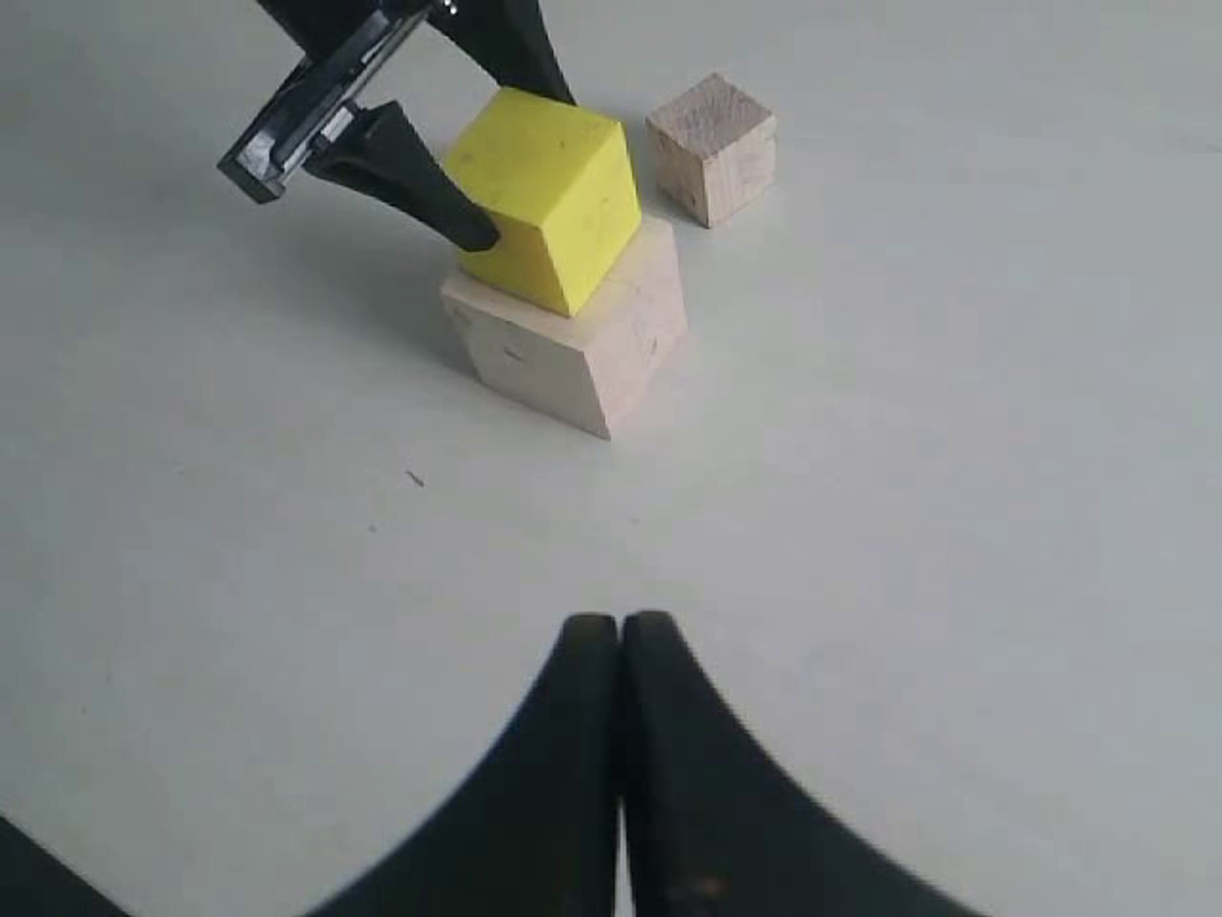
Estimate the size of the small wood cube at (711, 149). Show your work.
Actual span ≈ 7.4 cm
Opposite edges: (660, 186), (768, 110)
Span in pixels = √((768 − 660)² + (186 − 110)²) = 132 px
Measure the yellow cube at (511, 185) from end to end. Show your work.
Actual span ≈ 8.9 cm
Opposite edges: (445, 158), (630, 235)
Span in pixels = √((630 − 445)² + (235 − 158)²) = 200 px
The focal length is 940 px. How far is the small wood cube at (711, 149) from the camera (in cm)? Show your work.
Depth = focal length × actual span / span in pixels = 940 × 7.4 / 132 = 52.7 cm
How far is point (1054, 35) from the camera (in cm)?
55.9
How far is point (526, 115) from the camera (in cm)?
38.9
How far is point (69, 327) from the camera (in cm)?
57.1
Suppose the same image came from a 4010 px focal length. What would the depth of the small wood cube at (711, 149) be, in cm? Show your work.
Depth = focal length × actual span / span in pixels = 4010 × 7.4 / 132 = 224.8 cm
